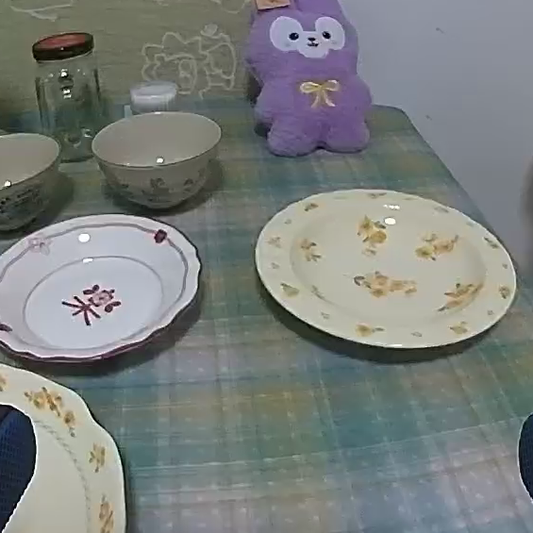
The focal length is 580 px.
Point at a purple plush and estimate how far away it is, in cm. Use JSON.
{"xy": [308, 68], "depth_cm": 64.2}
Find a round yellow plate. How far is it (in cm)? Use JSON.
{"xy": [386, 266], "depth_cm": 48.5}
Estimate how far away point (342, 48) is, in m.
0.66
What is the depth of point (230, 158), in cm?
66.3
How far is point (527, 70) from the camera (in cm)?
80.5
